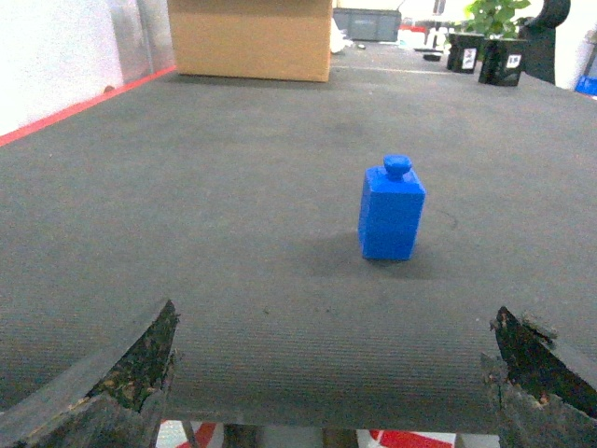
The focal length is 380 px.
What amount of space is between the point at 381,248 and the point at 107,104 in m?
0.739

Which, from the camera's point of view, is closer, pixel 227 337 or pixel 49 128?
pixel 227 337

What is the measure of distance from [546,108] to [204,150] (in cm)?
86.0

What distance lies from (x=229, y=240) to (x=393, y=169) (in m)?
0.168

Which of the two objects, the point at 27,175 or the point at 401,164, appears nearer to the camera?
the point at 401,164

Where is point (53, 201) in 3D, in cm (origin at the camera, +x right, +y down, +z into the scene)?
(-28.6, -3.7, 42.3)

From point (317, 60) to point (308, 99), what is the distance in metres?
0.240

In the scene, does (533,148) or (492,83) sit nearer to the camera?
(533,148)

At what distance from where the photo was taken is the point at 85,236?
36.3cm

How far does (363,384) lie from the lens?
0.843 ft

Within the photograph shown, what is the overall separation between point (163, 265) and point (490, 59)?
126.6cm

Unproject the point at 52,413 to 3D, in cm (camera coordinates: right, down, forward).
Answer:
(-4.1, 2.9, 6.1)

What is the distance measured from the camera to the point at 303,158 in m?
0.565

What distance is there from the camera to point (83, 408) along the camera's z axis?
0.063 m

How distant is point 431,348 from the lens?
10.55 inches

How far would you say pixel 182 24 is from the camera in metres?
1.053

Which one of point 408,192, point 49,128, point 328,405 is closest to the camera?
point 328,405

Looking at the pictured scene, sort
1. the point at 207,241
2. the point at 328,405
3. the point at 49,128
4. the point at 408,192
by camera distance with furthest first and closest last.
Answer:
the point at 49,128
the point at 207,241
the point at 408,192
the point at 328,405

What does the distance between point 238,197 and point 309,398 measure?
25.9 centimetres

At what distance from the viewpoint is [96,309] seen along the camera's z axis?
11.09 inches

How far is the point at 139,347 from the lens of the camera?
0.080 m

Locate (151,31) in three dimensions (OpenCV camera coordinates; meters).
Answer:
(-0.485, -0.632, 1.165)

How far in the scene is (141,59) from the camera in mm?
1102
